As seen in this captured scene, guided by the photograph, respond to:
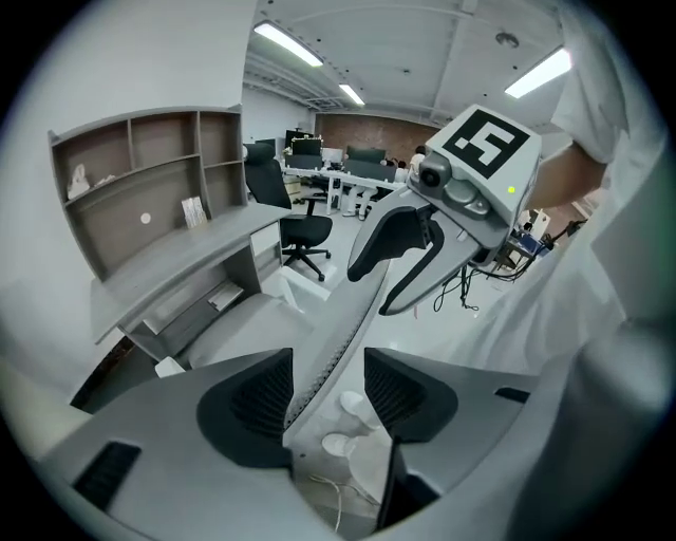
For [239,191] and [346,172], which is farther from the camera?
[346,172]

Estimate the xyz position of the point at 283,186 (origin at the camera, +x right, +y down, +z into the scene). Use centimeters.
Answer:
(-50.4, -80.5, 138.7)

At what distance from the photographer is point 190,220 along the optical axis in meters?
0.603

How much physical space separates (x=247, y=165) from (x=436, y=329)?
199.0cm

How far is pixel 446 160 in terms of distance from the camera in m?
0.096

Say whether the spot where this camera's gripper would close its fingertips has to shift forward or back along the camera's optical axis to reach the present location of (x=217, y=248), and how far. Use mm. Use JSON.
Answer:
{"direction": "forward", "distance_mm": 400}

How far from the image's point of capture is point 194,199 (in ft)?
1.932

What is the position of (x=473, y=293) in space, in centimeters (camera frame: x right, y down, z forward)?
(162.8, 27.6, 152.7)

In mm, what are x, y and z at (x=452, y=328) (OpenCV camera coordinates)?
(1015, 508, 1159)

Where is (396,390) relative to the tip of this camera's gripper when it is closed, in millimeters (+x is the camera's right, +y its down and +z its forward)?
(22, 7, -44)

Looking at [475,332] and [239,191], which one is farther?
[475,332]

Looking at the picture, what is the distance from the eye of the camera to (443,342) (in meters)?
1.051

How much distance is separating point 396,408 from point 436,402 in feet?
0.107

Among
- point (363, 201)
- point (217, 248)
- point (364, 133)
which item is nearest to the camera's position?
point (217, 248)

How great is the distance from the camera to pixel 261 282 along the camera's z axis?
90.6cm

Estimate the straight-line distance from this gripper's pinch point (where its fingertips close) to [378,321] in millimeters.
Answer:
1174

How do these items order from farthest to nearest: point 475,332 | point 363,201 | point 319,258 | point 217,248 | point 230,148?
1. point 363,201
2. point 319,258
3. point 475,332
4. point 230,148
5. point 217,248

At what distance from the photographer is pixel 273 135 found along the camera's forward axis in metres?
3.391

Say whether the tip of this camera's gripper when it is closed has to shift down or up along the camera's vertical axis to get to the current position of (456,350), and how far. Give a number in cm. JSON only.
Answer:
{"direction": "down", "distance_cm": 57.9}

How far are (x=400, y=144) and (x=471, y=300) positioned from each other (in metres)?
5.263

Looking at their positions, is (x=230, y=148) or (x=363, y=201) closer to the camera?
(x=230, y=148)

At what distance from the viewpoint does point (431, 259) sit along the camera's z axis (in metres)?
0.114

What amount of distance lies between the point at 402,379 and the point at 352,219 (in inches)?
119.89

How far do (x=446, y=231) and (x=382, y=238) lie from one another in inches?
2.29

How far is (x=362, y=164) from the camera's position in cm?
217.8

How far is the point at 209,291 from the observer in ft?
2.818

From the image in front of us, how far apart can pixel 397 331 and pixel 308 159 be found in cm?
298.6
